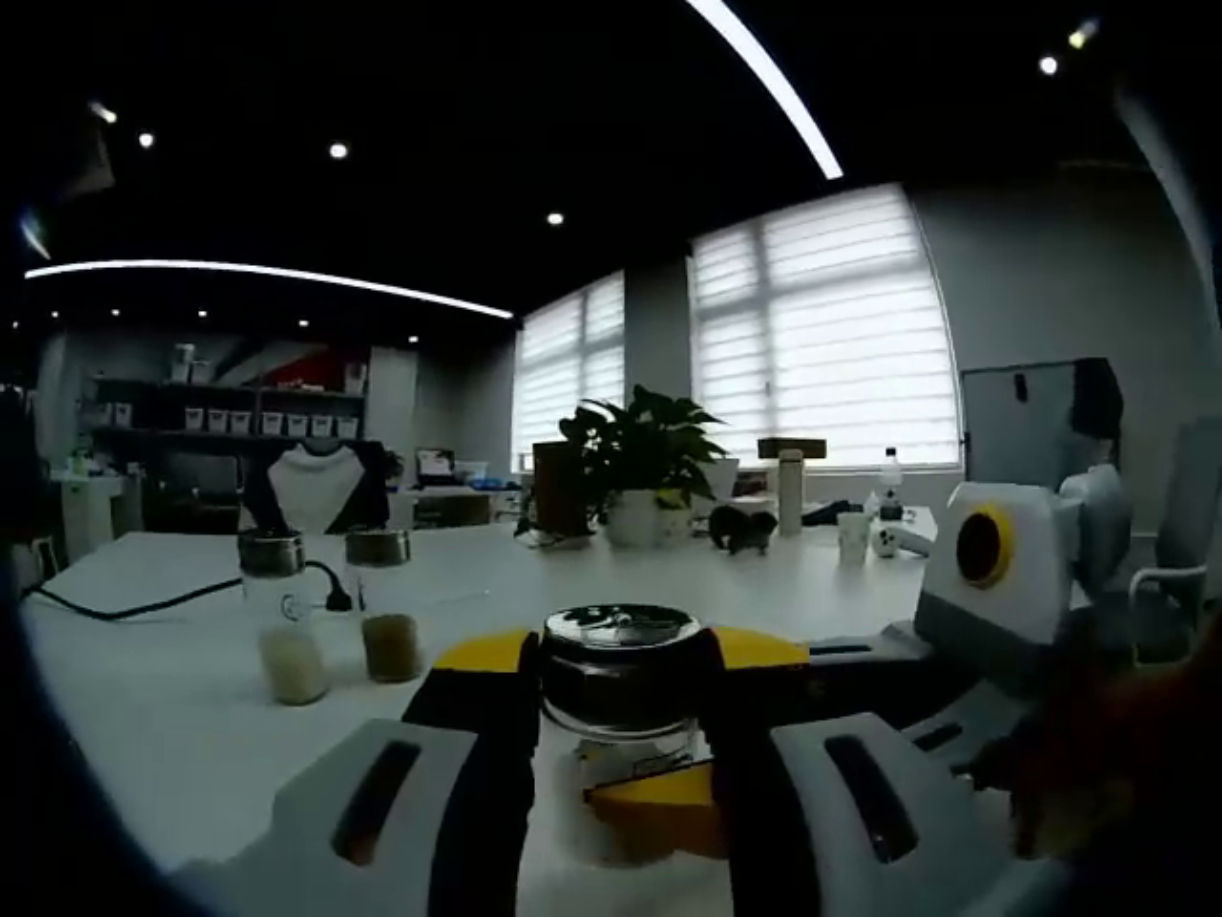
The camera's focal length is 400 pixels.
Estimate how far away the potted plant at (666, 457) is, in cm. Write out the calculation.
True span ~ 30.6 cm
Edges: (584, 485), (711, 442)
Span in pixels = sqrt((711 - 584)**2 + (485 - 442)**2) = 134 px
Depth = focal length * true span / span in pixels = 400 * 30.6 / 134 = 91.3 cm
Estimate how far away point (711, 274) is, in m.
2.65
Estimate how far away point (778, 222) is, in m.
2.26
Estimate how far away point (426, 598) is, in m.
0.46
